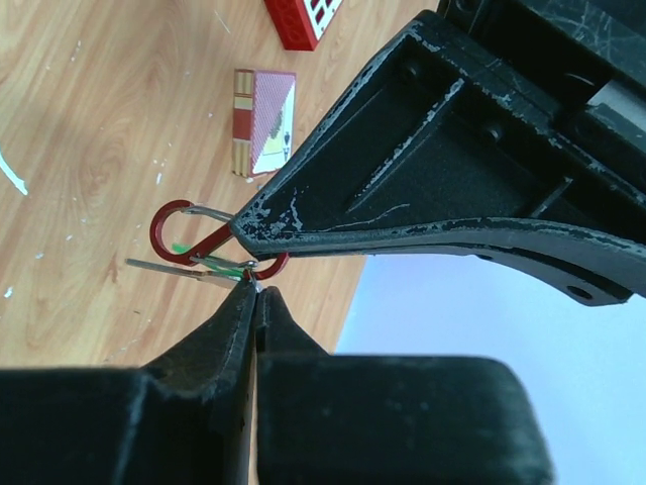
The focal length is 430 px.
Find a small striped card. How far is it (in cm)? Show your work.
Pixel: (263, 121)
Opposite edges: (261, 173), (265, 70)
Span in the image = √((265 − 261)² + (173 − 70)²) = 103 px
Physical span ≈ 8.7 cm
Distance = focal length × physical span / span in the image = 430 × 8.7 / 103 = 36.3 cm
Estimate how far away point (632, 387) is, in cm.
56.2
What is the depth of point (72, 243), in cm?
27.7
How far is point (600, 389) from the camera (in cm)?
57.6
